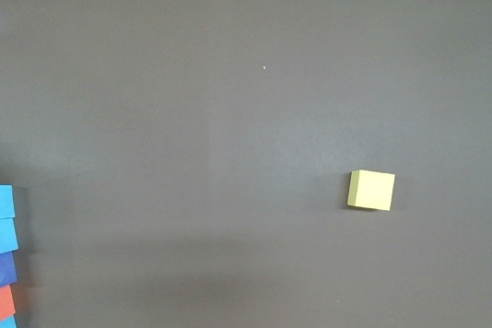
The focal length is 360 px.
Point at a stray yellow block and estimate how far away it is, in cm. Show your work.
Location: (372, 188)
Endpoints: (368, 207), (373, 172)
Apparent size = sqrt((373 - 368)^2 + (207 - 172)^2) = 35 px
Real size: about 6.0 cm
Depth = focal length * real size / apparent size = 360 * 6.0 / 35 = 61.7 cm
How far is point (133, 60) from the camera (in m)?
0.631
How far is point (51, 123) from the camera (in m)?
0.638
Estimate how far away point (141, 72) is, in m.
0.633
